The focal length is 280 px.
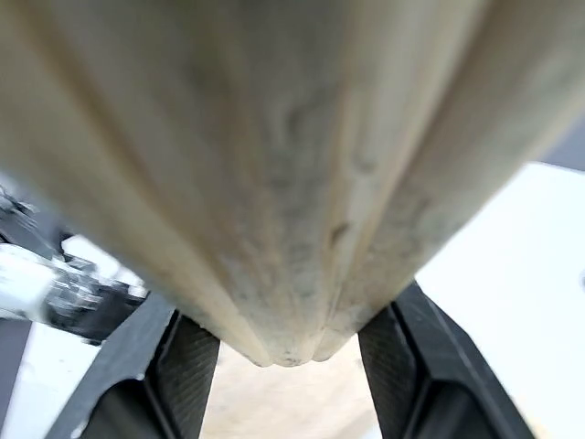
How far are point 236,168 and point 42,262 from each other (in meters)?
0.297

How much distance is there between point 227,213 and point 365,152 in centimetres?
2.3

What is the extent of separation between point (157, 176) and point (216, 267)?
2.0cm

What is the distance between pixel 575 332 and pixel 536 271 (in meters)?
0.061

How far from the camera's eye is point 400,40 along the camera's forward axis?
3.4cm

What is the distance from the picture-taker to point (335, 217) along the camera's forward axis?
0.045 metres

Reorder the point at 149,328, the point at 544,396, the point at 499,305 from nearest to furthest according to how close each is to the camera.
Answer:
the point at 149,328
the point at 544,396
the point at 499,305

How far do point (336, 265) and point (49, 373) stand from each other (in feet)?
1.474

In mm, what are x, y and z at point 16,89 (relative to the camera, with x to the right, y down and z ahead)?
(-37, -20, 37)

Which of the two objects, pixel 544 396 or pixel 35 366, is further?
pixel 35 366

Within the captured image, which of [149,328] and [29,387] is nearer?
[149,328]

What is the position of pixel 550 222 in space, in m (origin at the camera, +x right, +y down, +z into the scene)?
(0.263, -0.014, 0.279)

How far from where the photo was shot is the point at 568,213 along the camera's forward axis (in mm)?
280

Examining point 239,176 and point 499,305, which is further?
point 499,305

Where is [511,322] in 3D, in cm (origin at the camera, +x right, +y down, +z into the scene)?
(18.0, 7.0, 22.6)

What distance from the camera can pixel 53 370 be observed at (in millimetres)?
341

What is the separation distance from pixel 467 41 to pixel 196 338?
0.248 feet

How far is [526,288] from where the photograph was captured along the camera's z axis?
24.1 centimetres

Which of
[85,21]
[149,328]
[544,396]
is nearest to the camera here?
[85,21]

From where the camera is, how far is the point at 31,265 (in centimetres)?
23.7

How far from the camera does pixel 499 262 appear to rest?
26.7 cm

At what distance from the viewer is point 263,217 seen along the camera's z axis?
45 millimetres

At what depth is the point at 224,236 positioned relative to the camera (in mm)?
47
